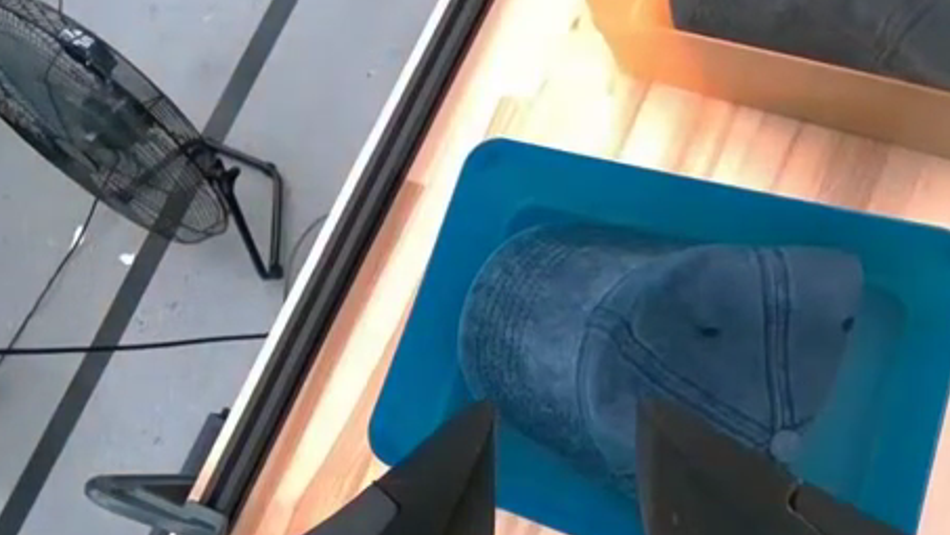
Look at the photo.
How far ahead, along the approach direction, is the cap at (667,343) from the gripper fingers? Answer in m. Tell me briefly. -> 0.174 m along the approach axis.
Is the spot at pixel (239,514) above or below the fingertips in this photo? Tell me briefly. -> In the photo, the spot at pixel (239,514) is below the fingertips.
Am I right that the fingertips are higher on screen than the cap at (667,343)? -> No.
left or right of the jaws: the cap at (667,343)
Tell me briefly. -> Going by the photo, right.
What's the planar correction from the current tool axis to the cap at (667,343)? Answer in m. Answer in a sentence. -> It's 0.058 m right and 0.055 m down in the gripper's frame.
